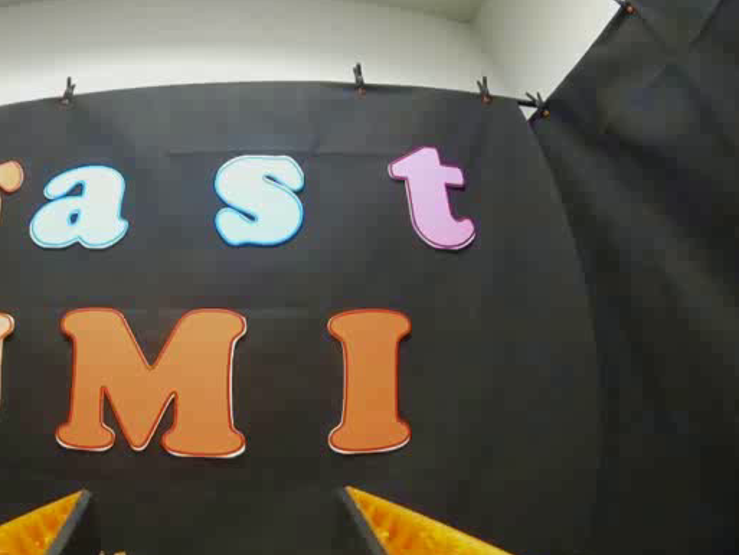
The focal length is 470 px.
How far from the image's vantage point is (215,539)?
636 millimetres

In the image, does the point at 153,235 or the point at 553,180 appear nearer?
the point at 153,235

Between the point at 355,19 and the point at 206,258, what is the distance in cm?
183.5

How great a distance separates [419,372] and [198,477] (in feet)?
1.43

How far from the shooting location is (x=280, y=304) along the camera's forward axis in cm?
81.8

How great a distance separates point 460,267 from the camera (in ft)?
3.14

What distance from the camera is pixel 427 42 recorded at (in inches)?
80.96

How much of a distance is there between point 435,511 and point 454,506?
39mm

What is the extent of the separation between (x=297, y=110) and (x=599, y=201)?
0.78m

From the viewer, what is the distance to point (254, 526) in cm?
66.2

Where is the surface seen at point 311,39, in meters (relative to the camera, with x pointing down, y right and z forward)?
(-1.198, -0.167, 1.841)

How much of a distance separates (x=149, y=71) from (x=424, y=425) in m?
1.70

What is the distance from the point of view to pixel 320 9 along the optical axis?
1962mm

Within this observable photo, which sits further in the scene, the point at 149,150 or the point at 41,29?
the point at 41,29

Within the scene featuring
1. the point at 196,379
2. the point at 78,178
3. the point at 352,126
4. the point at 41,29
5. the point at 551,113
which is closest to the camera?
the point at 196,379

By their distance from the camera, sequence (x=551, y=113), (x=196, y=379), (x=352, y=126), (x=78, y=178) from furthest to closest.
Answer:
(x=551, y=113) → (x=352, y=126) → (x=78, y=178) → (x=196, y=379)

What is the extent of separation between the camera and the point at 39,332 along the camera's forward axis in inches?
27.25

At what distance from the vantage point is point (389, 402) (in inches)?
31.54

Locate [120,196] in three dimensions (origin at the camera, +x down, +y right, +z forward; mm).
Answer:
(-198, -493, 850)

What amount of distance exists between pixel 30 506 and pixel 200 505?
31.6cm

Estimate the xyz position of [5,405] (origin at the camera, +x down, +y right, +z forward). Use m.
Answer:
(0.265, -0.628, 0.623)

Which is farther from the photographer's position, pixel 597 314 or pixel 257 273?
pixel 597 314

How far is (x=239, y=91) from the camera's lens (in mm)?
1072
